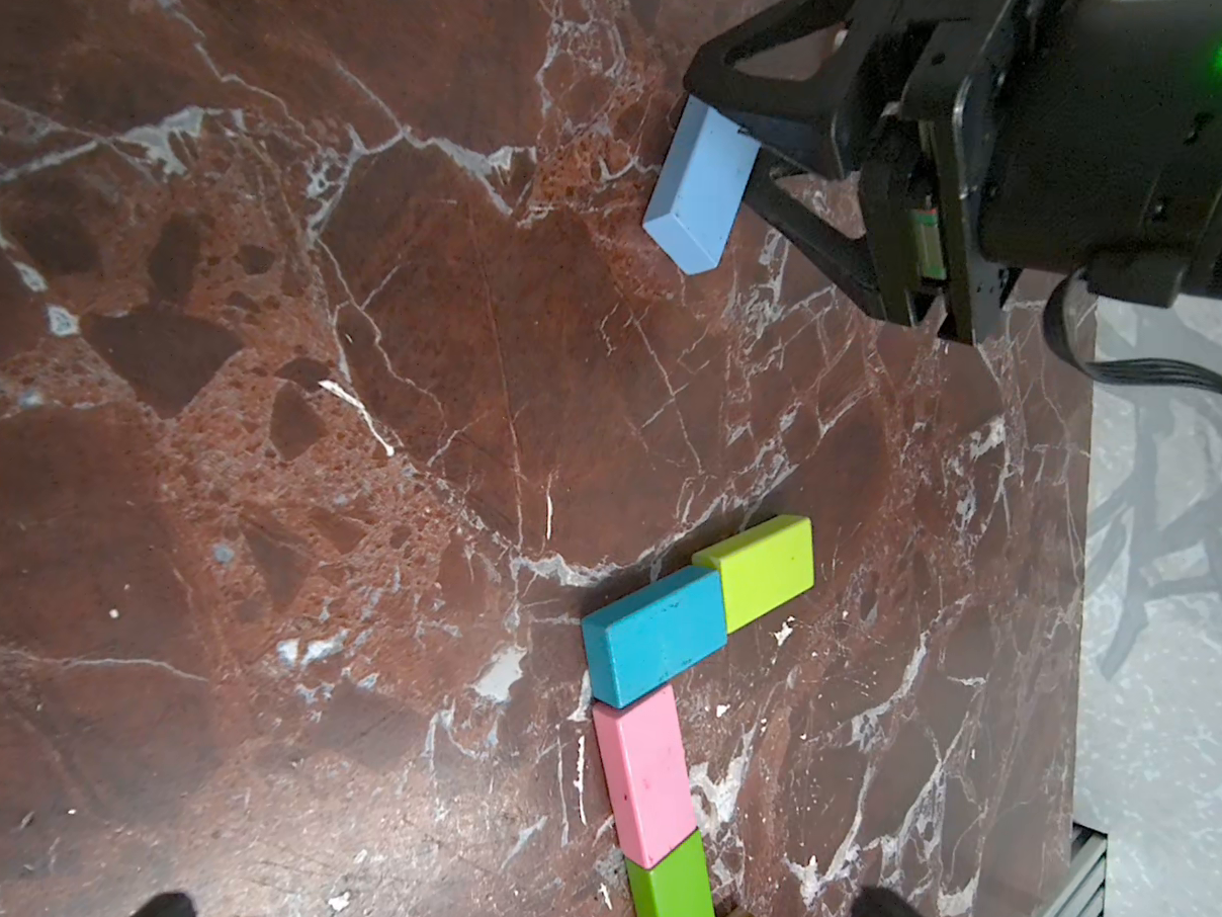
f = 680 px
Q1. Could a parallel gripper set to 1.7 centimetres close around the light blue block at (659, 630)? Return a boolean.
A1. false

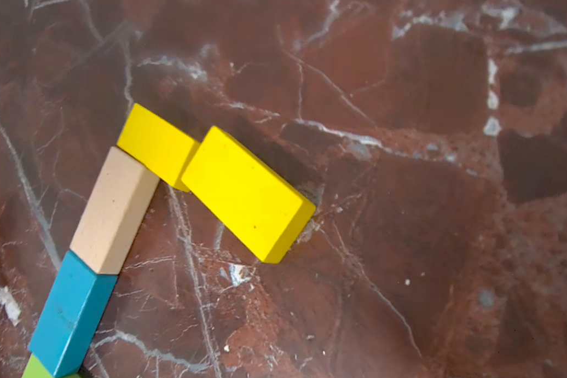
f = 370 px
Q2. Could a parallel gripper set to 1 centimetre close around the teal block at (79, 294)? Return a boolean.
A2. false

